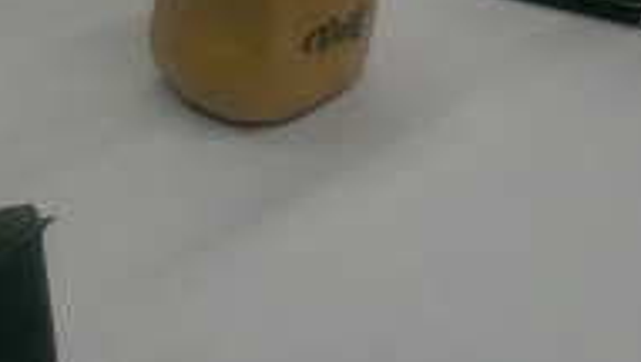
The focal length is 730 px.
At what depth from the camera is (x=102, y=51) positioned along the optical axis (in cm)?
29.3

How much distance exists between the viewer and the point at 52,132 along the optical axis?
0.249m

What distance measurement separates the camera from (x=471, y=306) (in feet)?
0.670

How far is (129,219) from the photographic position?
0.220 meters

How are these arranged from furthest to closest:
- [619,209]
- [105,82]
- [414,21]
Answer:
[414,21], [105,82], [619,209]

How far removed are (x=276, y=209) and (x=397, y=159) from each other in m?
0.050

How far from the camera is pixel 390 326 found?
196 millimetres

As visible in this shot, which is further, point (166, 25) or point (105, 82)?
point (105, 82)

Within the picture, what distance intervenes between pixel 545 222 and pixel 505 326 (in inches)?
1.91

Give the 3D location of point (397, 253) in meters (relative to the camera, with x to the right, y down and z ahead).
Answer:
(0.023, 0.022, 0.218)

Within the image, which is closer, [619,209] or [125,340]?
[125,340]

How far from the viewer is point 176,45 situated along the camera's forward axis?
0.250 m

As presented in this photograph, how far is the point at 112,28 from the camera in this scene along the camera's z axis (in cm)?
30.7

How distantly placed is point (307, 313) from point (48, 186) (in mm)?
94

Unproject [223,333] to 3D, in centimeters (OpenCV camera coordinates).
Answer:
(-2.5, 4.0, 19.0)

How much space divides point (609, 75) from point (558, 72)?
0.022 m

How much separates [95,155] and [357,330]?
0.355 feet

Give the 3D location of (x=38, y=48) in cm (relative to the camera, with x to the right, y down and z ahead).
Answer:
(-11.1, -5.2, 29.0)

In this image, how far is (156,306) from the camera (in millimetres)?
195

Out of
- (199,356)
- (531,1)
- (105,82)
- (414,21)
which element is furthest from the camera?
(531,1)

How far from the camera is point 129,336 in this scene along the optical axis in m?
0.187

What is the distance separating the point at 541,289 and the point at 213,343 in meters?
0.096
